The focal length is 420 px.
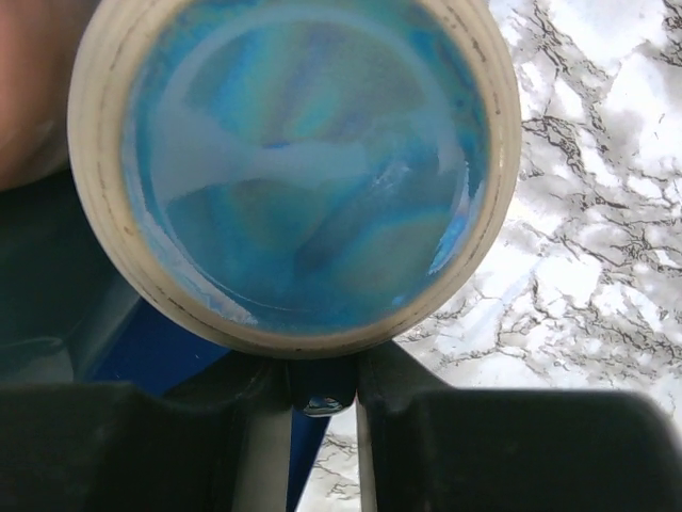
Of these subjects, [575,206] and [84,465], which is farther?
[575,206]

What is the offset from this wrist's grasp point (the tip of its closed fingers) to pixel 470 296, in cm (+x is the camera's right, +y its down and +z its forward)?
(7.5, 0.0, 7.5)

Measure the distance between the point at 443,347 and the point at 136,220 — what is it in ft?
0.612

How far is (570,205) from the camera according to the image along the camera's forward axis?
0.212 metres

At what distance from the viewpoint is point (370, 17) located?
0.081 meters

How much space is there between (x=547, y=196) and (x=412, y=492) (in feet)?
0.672

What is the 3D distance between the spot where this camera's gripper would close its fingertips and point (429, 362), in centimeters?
11.1

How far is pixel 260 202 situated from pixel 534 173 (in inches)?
6.38

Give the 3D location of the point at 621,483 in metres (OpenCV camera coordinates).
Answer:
(0.020, 0.016, 0.029)

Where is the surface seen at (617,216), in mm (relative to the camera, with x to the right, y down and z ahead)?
(145, -24, 219)

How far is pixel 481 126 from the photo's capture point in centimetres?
9.1

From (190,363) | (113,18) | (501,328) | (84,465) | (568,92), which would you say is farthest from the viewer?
(501,328)

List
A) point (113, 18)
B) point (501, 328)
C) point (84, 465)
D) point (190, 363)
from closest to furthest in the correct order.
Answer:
1. point (84, 465)
2. point (113, 18)
3. point (190, 363)
4. point (501, 328)

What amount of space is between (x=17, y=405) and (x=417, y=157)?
78 millimetres

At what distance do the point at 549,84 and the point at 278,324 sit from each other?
17.0 centimetres

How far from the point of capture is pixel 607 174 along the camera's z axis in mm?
209

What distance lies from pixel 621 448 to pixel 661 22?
230 millimetres

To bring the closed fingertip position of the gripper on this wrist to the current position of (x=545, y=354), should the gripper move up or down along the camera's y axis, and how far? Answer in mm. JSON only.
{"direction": "down", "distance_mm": 37}

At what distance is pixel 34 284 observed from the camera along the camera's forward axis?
115 mm

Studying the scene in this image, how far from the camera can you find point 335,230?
9.2cm

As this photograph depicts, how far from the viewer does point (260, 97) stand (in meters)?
0.083

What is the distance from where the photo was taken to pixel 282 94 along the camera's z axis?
0.272ft

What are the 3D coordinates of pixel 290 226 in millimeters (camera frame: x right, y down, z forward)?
(-12, -7, 91)

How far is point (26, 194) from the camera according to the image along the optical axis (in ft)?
0.425

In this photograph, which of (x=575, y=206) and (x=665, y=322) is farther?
(x=665, y=322)

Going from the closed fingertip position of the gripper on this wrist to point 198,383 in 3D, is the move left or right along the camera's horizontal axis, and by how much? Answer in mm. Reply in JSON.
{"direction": "left", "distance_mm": 22}

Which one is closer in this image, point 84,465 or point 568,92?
point 84,465
